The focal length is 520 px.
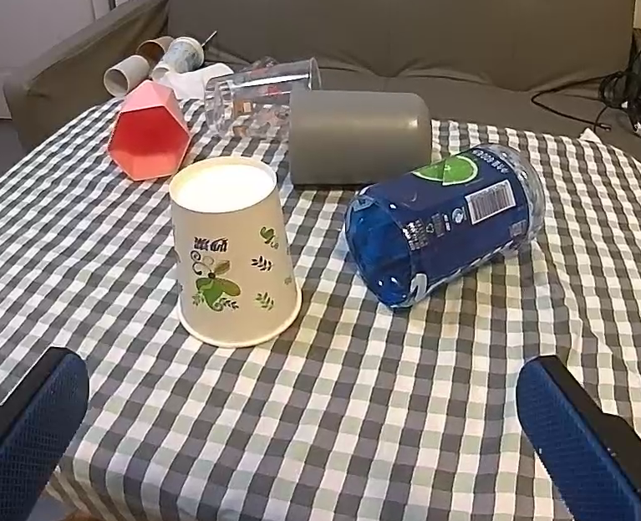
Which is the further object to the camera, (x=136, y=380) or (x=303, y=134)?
(x=303, y=134)

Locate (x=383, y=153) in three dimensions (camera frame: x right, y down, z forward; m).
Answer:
(0.044, -0.075, 0.355)

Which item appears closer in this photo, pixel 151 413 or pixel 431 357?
pixel 151 413

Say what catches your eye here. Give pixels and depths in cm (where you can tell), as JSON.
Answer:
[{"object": "pink hexagonal cup", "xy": [149, 140], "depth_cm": 38.4}, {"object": "checked tablecloth", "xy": [389, 421], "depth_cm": 23.3}, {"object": "grey cup", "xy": [360, 136], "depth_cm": 34.9}, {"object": "blue bottle", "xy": [441, 222], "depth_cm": 25.8}, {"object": "clear glass", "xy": [260, 99]}]

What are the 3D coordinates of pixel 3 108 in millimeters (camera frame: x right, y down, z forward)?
(-1241, -567, 1678)

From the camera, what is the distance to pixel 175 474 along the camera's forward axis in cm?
20.9

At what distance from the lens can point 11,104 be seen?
0.856 meters

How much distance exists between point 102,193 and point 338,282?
8.36 inches

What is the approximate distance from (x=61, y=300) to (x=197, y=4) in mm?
1106

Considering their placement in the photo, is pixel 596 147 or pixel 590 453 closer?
pixel 590 453

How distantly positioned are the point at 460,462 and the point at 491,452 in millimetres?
16

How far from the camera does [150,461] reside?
214 mm

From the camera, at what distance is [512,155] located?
0.972ft

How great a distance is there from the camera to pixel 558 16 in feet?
3.198

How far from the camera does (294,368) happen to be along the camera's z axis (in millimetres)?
259

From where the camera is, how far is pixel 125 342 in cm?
26.9

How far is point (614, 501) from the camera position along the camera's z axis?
0.068 meters

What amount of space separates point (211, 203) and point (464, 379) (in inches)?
5.93
